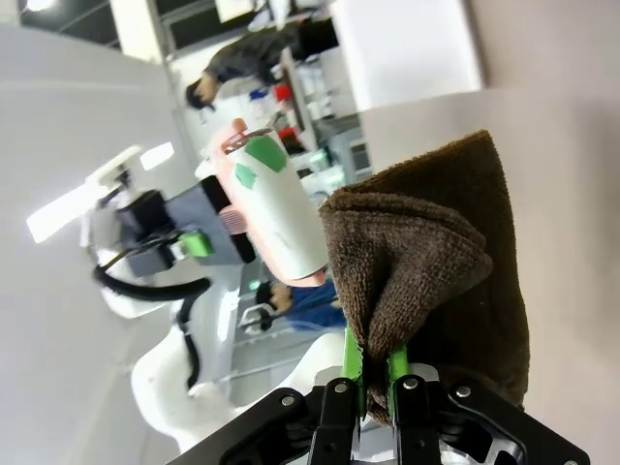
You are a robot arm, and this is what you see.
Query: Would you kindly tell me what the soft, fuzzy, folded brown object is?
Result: It is a brown cloth, which looks like a small towel.
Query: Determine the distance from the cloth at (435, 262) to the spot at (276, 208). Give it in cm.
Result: Around 13.6 centimetres.
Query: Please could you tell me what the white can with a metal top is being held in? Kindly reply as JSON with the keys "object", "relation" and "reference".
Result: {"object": "white can", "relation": "in", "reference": "a person's hand"}
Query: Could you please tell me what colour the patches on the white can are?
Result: Green
